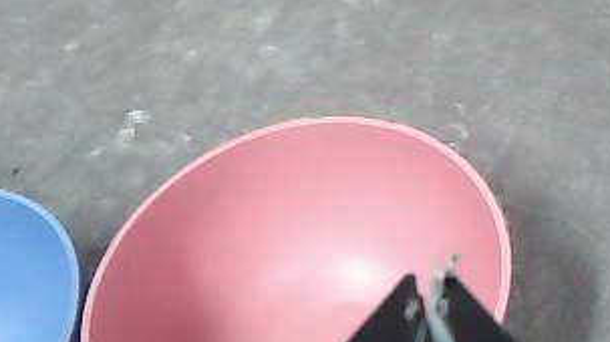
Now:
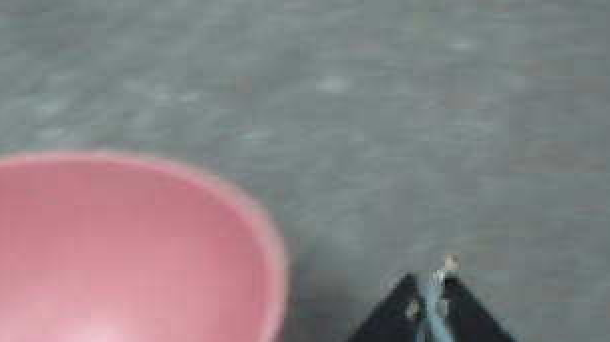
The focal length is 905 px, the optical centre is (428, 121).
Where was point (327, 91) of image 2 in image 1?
out of view
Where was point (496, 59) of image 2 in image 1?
out of view
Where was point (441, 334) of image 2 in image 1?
on the gripper
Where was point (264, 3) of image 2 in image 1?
out of view
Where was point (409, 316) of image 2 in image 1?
on the gripper
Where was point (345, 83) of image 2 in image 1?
out of view
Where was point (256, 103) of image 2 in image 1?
out of view
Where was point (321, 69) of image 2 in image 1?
out of view
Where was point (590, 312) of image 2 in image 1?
out of view
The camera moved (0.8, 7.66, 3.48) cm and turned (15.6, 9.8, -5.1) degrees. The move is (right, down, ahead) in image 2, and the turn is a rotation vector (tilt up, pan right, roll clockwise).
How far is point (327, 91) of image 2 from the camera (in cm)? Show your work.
Match in image 1: out of view, so can't triangulate
Estimated depth ~ 48.8 cm
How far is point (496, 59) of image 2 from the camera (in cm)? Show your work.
Match in image 1: out of view, so can't triangulate
Estimated depth ~ 52.4 cm
